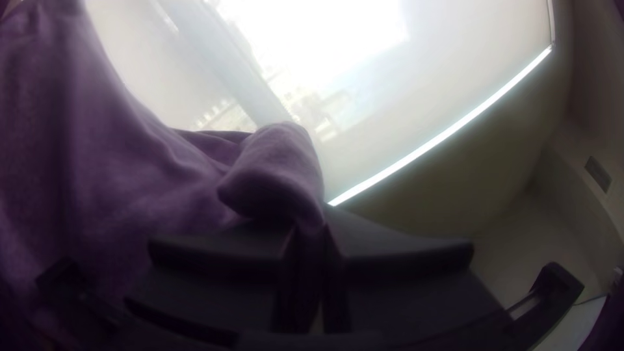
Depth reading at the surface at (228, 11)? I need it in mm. 287 mm
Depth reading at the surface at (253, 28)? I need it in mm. 314 mm
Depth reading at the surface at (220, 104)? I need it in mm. 373 mm
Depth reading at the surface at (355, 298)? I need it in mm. 34 mm
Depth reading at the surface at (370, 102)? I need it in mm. 435 mm
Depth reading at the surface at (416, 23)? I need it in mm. 357 mm
